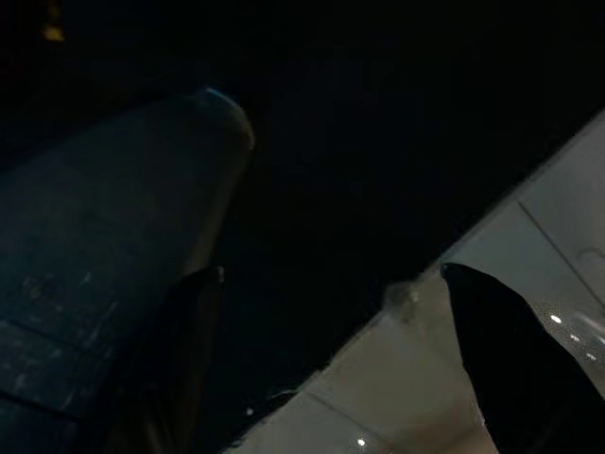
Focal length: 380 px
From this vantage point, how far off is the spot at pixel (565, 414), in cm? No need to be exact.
~7 centimeters.
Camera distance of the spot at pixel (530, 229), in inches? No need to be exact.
~25 inches.
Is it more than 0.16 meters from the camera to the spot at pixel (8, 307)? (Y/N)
N.
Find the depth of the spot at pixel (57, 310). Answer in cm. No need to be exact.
~8 centimeters.
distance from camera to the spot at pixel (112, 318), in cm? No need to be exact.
~8 centimeters.
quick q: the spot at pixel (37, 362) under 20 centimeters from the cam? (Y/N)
Y.
